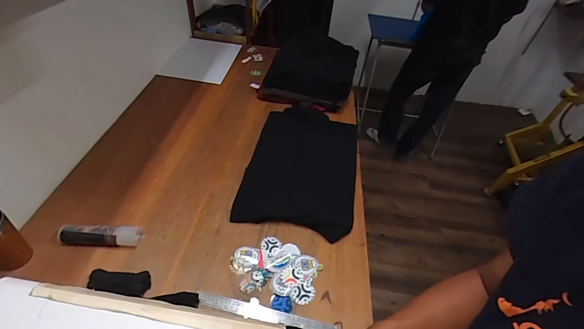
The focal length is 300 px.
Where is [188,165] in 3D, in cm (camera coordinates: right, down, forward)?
(-33.8, 0.5, 98.3)

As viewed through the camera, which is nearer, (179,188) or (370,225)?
(179,188)

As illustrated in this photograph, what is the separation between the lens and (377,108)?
8.431 feet

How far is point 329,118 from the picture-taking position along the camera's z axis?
3.968ft

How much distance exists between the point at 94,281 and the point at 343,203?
839 mm

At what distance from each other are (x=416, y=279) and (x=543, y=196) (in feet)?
4.91

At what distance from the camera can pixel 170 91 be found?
3.965 feet

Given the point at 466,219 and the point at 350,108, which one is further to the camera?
the point at 466,219

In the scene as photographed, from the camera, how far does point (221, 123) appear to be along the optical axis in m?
1.17

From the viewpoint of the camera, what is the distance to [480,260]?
1.73 m

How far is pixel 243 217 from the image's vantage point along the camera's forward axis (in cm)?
84.7

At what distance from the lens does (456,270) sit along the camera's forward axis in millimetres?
1659

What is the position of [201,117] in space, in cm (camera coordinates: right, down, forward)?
(-34.5, -18.0, 115.0)

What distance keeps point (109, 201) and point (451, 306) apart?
2.878 ft

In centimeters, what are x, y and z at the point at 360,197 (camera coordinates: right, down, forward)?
(21.7, 10.6, 95.5)

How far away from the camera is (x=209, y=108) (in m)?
1.20

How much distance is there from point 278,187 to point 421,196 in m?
1.34

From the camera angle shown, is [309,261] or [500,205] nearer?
[309,261]

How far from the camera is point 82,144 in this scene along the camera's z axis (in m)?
1.07

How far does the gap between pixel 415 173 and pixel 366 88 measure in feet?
3.06

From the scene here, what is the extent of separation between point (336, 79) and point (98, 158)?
0.90 meters

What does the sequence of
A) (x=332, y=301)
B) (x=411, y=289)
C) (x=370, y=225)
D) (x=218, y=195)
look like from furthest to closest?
1. (x=370, y=225)
2. (x=411, y=289)
3. (x=218, y=195)
4. (x=332, y=301)

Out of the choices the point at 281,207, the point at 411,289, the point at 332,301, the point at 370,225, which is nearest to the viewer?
the point at 332,301
